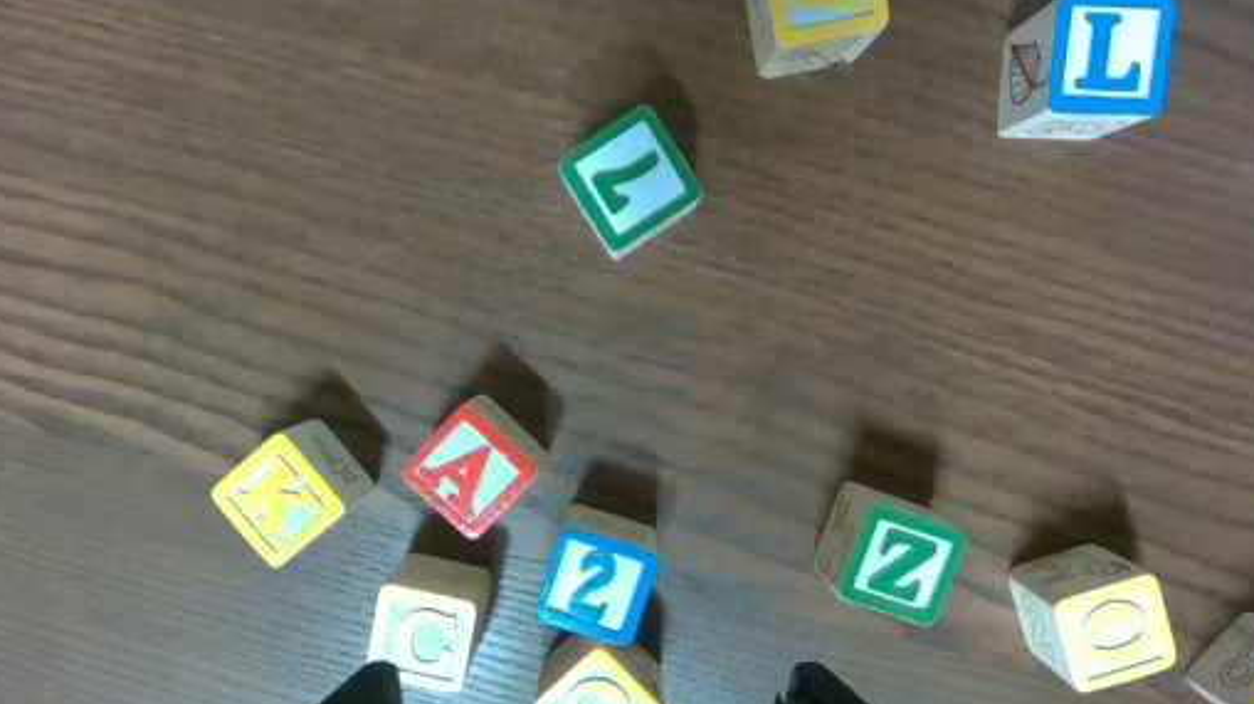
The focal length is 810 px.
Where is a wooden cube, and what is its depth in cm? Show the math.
Position in the image: (290, 490)
Opposite edges: (239, 532), (341, 447)
Size in the image = sqrt((341 - 239)**2 + (532 - 447)**2) = 133 px
True size ~ 3.9 cm
Depth = focal length * true size / size in the image = 810 * 3.9 / 133 = 23.8 cm
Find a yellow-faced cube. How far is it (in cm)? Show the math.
Position in the image: (1089, 601)
Opposite edges: (1073, 549), (1114, 686)
Size in the image = sqrt((1114 - 1073)**2 + (686 - 549)**2) = 143 px
True size ~ 4.1 cm
Depth = focal length * true size / size in the image = 810 * 4.1 / 143 = 23.2 cm
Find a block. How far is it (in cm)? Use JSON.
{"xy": [1084, 70], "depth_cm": 20.8}
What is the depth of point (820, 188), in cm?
24.4
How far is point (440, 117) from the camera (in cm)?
24.6
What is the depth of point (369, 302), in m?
0.26
